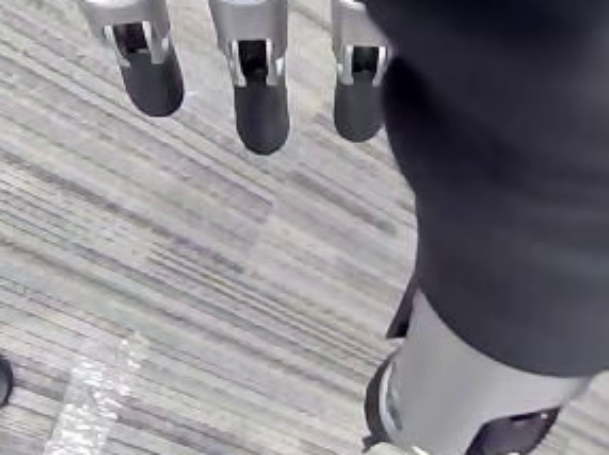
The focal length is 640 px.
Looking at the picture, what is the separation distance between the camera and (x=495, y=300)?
0.093m

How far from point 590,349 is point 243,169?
1.863 feet

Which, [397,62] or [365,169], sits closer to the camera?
[397,62]

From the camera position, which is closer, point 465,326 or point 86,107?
point 465,326

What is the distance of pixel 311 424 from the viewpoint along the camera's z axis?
673mm

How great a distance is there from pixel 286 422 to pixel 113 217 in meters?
0.267

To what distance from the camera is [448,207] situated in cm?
8.4

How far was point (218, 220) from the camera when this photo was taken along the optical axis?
2.094 ft

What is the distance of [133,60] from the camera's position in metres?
0.165

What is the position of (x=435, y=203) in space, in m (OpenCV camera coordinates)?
(0.018, -0.003, 0.086)

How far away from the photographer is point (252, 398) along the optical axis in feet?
2.130

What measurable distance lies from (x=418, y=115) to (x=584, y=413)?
846 millimetres

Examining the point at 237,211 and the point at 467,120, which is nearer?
the point at 467,120

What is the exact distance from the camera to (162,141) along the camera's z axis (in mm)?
620

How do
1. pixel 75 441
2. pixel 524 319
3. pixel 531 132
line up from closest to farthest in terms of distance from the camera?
pixel 531 132
pixel 524 319
pixel 75 441

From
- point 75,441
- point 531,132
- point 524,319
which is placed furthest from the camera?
point 75,441

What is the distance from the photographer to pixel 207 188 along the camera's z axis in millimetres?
635

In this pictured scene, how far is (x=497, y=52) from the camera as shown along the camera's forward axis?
0.064 meters

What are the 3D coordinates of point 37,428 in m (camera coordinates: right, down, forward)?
(-0.233, 0.177, 0.579)

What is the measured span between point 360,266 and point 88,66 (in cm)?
33.4

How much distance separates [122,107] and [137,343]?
0.220 metres

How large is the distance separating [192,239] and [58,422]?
0.657 ft

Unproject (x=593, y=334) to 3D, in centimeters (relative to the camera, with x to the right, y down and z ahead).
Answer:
(4.2, 1.6, 9.3)
